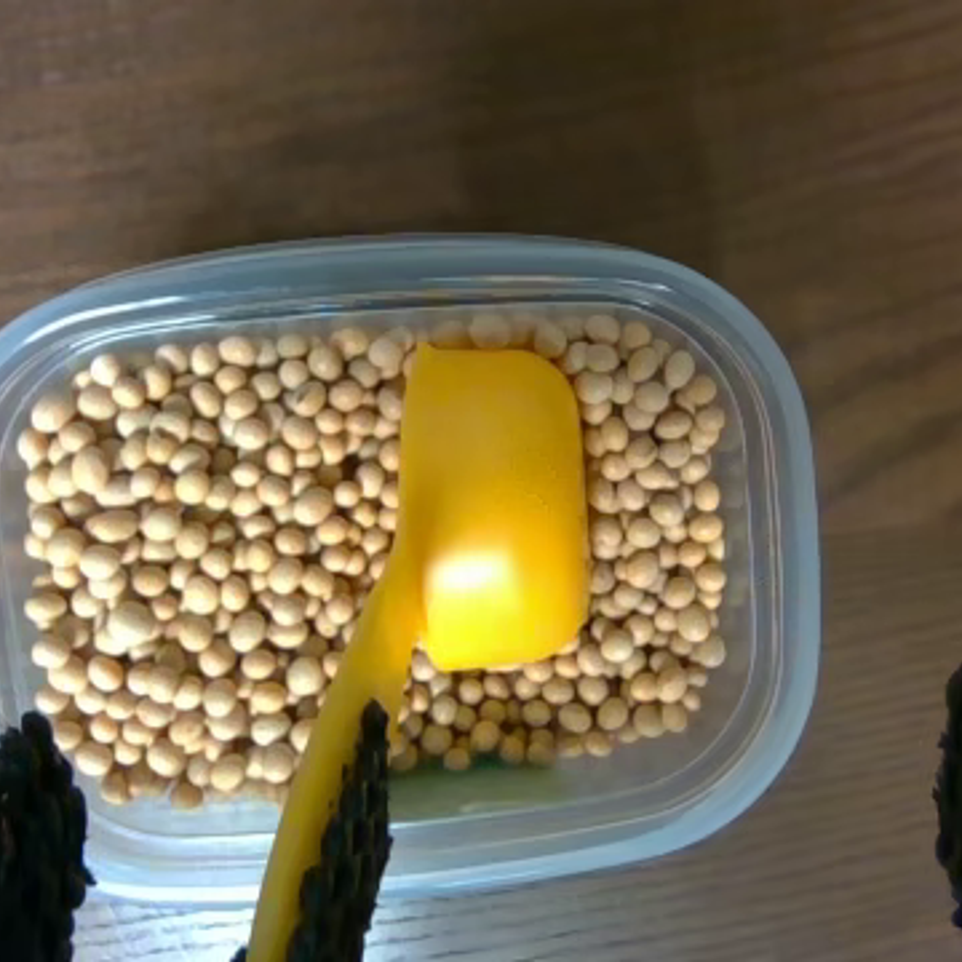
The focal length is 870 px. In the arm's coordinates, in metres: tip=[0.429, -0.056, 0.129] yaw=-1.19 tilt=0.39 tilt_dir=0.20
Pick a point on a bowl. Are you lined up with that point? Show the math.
Bowl: at (495, 827)
Going straight down, the gripper lands at: (459, 652)
Gap right in the image ≈ 0.008 m
Gap up in the image ≈ -0.038 m
Image right, in the arm's axes = (cos(yaw), sin(yaw)) = (cos(-1.19), sin(-1.19)) = (0.372, -0.928)
Image up, in the arm's axes = (-sin(yaw), cos(yaw)) = (0.928, 0.372)
Move = gap right · image right + gap up · image up = 0.008 · (0.372, -0.928) + (-0.038) · (0.928, 0.372) = (-0.032, -0.022) m
New position = tip + move = (0.429, -0.056) + (-0.032, -0.022) = (0.397, -0.078) m
Length of the move = √((-0.032)² + (-0.022)²) = 0.039 m
Lined up (within 0.02 m)? 0.039 ≥ 0.02, so no
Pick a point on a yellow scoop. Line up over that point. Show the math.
Yellow scoop: at (482, 583)
Going straight down, the gripper lands at: (459, 652)
Gap right in the image ≈ 0.004 m
Gap up in the image ≈ 0.012 m
Image right, in the arm's axes = (cos(yaw), sin(yaw)) = (cos(-1.19), sin(-1.19)) = (0.372, -0.928)
Image up, in the arm's axes = (-sin(yaw), cos(yaw)) = (0.928, 0.372)
Move = gap right · image right + gap up · image up = 0.004 · (0.372, -0.928) + 0.012 · (0.928, 0.372) = (0.013, 0.001) m
New position = tip + move = (0.429, -0.056) + (0.013, 0.001) = (0.442, -0.055) m
Length of the move = √(0.013² + 0.001²) = 0.013 m
Lined up before the move (within 0.02 m)? 0.013 < 0.02, so yes
